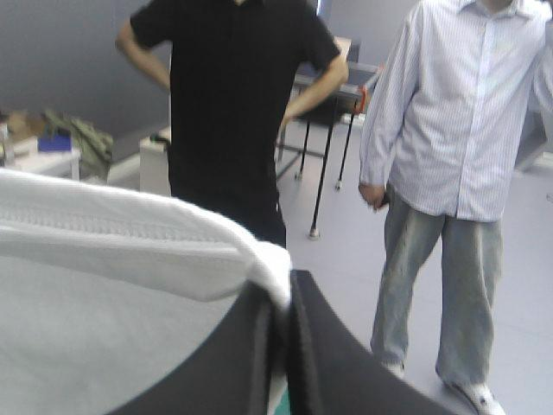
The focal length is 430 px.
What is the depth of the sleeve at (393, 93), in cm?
120.6
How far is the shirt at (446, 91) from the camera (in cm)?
112.7
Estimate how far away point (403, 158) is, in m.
1.256
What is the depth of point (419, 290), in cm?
242.4
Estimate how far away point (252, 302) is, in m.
0.097
